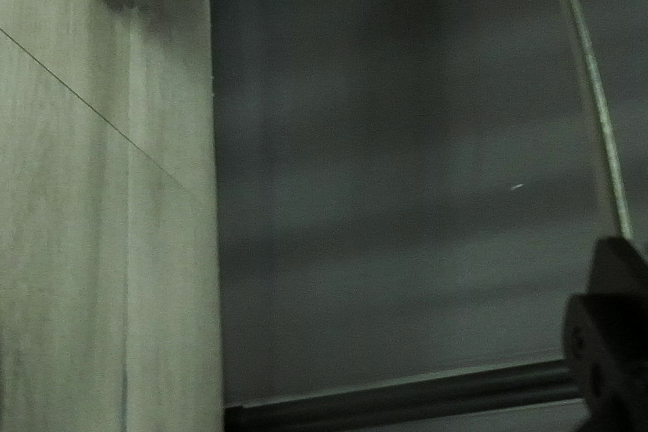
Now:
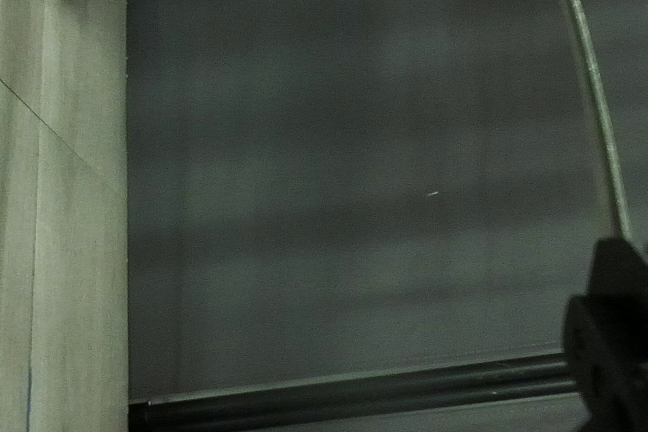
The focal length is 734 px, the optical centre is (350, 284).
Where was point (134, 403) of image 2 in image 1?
[229, 406]
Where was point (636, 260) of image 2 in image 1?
on the gripper
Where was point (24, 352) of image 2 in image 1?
[118, 357]
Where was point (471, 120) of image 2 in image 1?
[553, 110]
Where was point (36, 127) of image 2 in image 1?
[125, 148]
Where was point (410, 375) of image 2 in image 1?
[499, 373]
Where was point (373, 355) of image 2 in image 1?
[461, 353]
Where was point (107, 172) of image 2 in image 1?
[196, 187]
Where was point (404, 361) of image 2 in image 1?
[492, 358]
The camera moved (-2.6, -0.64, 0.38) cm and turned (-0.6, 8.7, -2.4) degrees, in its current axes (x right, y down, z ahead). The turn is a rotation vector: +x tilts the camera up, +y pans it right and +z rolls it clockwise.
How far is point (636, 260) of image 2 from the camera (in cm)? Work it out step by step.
Match in image 1: it moves with the camera, so can't triangulate
Estimated depth ~ 14.2 cm
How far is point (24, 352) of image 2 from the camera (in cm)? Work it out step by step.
Match in image 1: (118, 357)
Lens distortion: small
Corrected for the turn = (118, 357) rotated by (0.6, -8.7, 2.4) degrees = (-14, 341)
Shift in x = -14 - 24 = -38 px
Pixels from centre = -14 - 350 = -364 px
Depth = (focal length * move right - pixels from centre * move ahead) / shift = (734 * (-2.6) - (-364) * 0.38) / (-38) = (-1908.4 - (-138.32)) / (-38) = -1770.08 / (-38) = 46.6 cm
